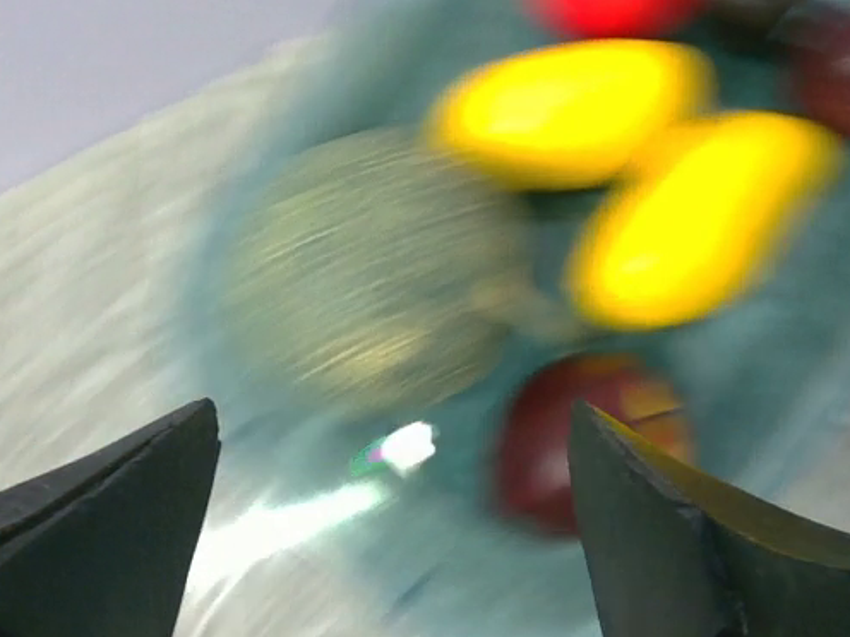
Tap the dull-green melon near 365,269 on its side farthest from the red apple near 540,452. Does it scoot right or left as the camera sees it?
right
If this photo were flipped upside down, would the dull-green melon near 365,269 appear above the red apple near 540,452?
no
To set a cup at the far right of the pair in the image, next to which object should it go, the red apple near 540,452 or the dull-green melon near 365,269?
the red apple
